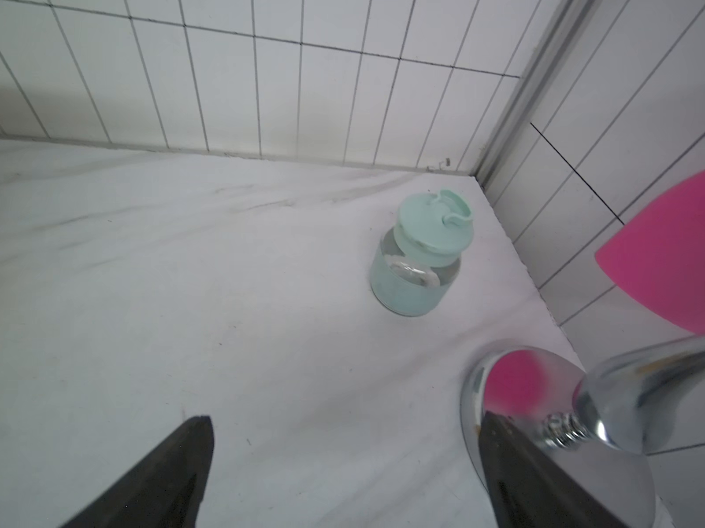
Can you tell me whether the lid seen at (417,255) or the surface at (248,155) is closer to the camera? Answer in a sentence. Of the lid seen at (417,255) and the surface at (248,155), the one in front from the camera's view is the lid seen at (417,255).
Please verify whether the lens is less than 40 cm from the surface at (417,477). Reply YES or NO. YES
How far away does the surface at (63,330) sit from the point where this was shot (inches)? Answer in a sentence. In this image, the depth of the surface at (63,330) is roughly 9.7 in.
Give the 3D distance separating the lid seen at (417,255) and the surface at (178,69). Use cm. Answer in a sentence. The segment joining the lid seen at (417,255) and the surface at (178,69) has a length of 37.2 cm.
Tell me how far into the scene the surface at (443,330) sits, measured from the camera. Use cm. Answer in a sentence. The distance between the lens and the surface at (443,330) is 31.7 cm.
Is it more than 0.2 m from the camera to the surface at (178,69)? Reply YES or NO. YES
